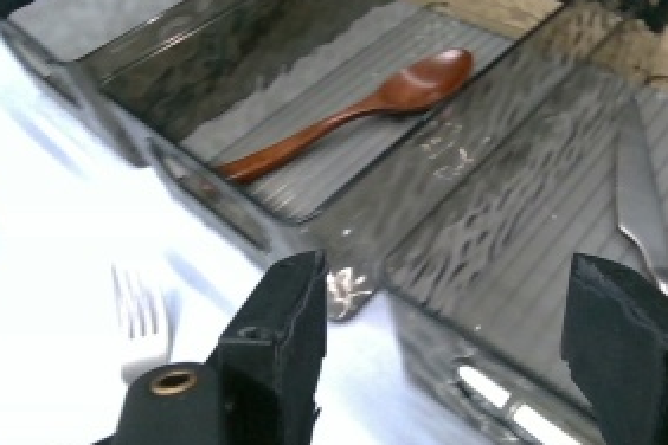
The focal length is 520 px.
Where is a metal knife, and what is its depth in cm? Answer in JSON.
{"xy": [638, 197], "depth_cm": 26.2}
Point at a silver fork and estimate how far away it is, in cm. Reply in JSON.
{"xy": [143, 315], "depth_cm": 25.5}
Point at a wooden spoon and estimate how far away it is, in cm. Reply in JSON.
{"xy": [425, 81], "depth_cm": 31.0}
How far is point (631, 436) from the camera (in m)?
0.077
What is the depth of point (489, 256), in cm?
24.7
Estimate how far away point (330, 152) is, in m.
0.310
